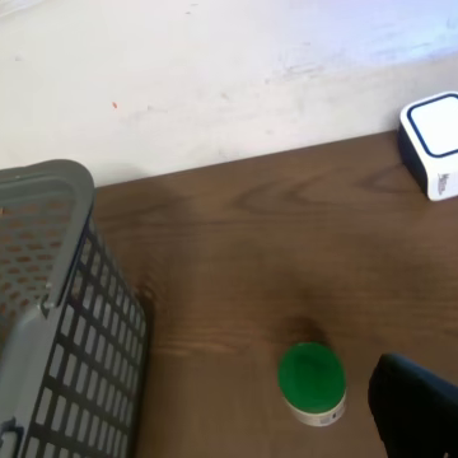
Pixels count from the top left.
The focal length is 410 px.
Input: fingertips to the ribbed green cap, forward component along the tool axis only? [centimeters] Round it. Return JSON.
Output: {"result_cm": 24}
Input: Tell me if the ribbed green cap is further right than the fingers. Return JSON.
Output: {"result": true}
